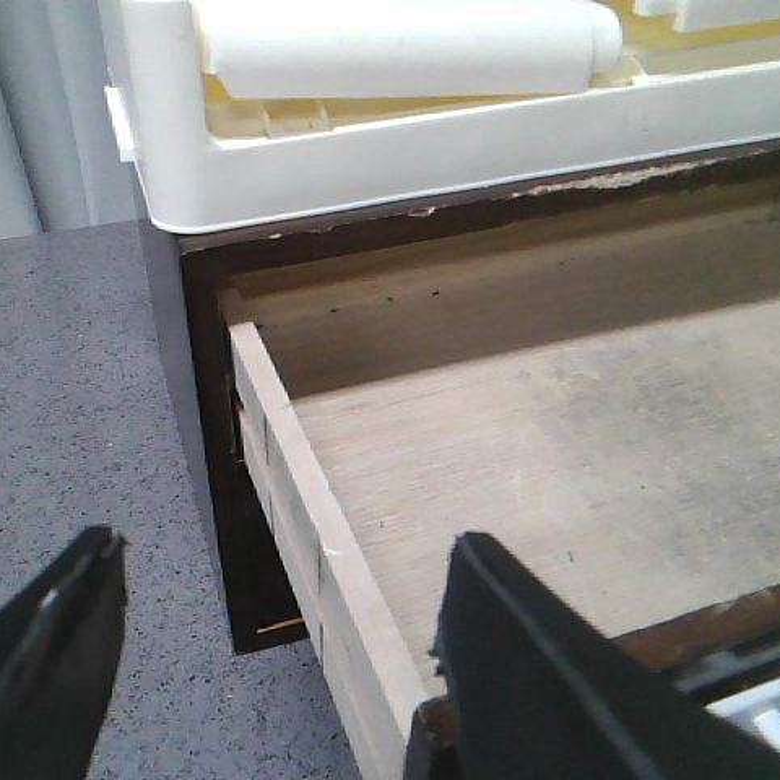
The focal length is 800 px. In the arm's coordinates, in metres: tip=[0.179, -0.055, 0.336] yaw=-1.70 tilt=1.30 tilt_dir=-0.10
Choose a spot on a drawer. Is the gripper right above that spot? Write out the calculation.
Drawer: at (528, 472)
Going straight down, the gripper lands: below the picture
Offset right in the picture ≈ 0.082 m
Offset up in the picture ≈ 0.138 m
Picture right, in the arm's axes = (cos(yaw), sin(yaw)) = (cos(-1.70), sin(-1.70)) = (-0.129, -0.992)
Picture up, in the arm's axes = (-sin(yaw), cos(yaw)) = (0.992, -0.129)
Move = offset right × picture right + offset up × picture up = 0.082 × (-0.129, -0.992) + 0.138 × (0.992, -0.129) = (0.126, -0.099) m
Goal = tip + move = (0.179, -0.055) + (0.126, -0.099) = (0.305, -0.154) m
Distance to move = √(0.126² + (-0.099)²) = 0.160 m
Lined up (within 0.02 m)? 0.160 ≥ 0.02, so no
